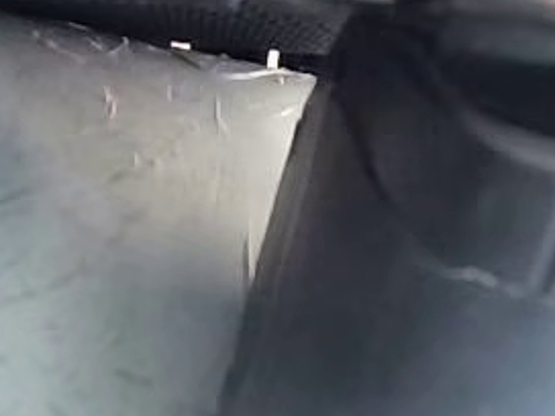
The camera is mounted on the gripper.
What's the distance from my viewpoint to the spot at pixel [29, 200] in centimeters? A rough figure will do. Around 8 cm.
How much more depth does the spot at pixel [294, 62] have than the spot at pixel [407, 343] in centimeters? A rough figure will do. Around 3 cm.
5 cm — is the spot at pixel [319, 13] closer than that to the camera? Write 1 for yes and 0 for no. 0
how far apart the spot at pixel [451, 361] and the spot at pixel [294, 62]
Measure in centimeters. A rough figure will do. Around 5 cm.
